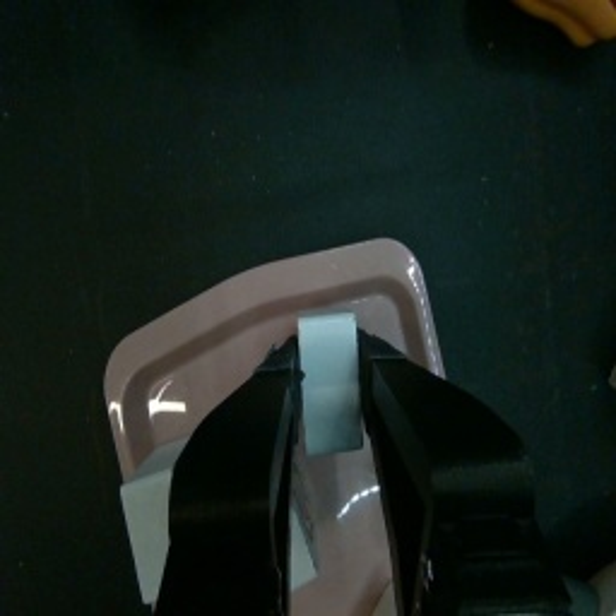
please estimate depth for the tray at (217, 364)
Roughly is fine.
17 centimeters

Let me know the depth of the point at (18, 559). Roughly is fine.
16 centimeters

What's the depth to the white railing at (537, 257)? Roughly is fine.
White railing not visible

